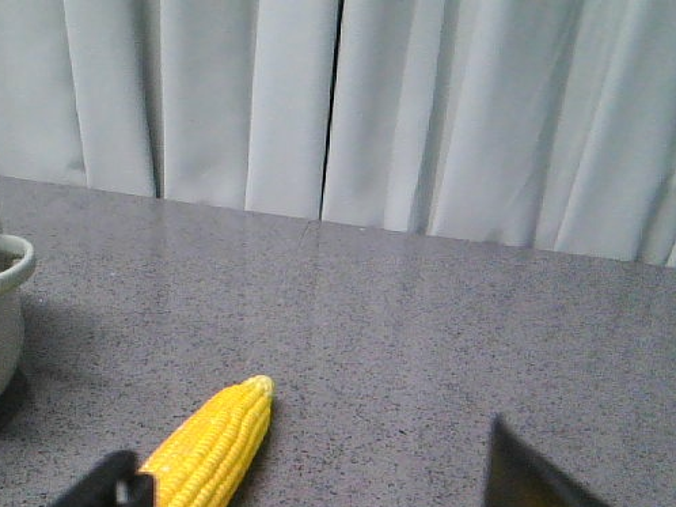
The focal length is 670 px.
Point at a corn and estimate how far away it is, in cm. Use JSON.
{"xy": [197, 468], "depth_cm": 35.5}
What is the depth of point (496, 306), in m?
0.631
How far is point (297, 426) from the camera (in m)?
0.459
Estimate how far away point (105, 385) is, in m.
0.482
